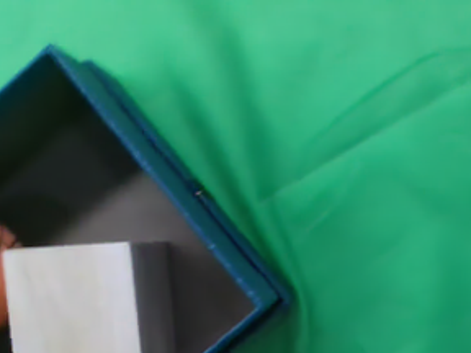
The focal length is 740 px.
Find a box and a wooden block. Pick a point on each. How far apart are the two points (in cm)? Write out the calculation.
Box: pixel (56, 164), depth ≈ 38.7 cm
Wooden block: pixel (89, 291), depth ≈ 32.8 cm
Gap across the image ≈ 7.4 cm
Depth gap = 38.7 - 32.8 = 5.9 cm
Distance = √(gap across the image² + depth gap²) = √(7.4² + 5.9²) = 9.5 cm
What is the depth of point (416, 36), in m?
0.371
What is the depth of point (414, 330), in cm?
38.2
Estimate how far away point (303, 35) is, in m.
0.376
